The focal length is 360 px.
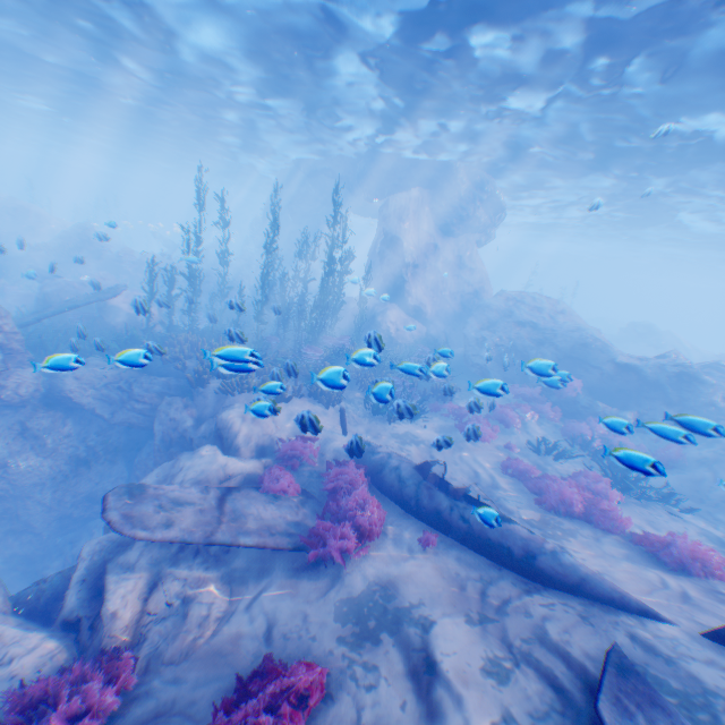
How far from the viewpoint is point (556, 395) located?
54.6ft

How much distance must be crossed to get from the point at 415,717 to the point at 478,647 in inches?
51.2

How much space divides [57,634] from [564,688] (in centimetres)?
752

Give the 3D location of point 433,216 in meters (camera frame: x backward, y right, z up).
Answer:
(-24.25, 4.74, 9.74)

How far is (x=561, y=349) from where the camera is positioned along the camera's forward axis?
62.0 ft

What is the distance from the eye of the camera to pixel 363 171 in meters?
26.4

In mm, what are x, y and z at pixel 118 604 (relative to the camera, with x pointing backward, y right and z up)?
(-5891, -3967, -3930)

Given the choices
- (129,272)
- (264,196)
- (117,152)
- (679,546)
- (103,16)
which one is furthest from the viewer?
(264,196)

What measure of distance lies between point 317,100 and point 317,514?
19200 mm

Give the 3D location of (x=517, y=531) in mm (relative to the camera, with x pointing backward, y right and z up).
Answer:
(-7008, 2989, -3274)

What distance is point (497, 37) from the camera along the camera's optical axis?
10938mm

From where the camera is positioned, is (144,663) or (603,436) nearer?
(144,663)

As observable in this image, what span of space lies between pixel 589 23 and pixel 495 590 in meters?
13.9

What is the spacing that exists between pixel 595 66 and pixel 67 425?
21.2 metres

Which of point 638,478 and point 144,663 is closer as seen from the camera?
point 144,663

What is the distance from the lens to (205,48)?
14.8 meters

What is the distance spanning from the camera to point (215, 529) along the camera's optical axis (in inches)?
256

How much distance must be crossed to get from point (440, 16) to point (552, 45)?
3495 millimetres

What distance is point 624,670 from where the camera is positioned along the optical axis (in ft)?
14.3

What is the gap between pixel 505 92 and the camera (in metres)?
13.9

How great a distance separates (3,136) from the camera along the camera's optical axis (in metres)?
47.7

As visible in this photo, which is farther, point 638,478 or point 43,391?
point 43,391

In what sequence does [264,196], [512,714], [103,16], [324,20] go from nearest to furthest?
[512,714] < [324,20] < [103,16] < [264,196]
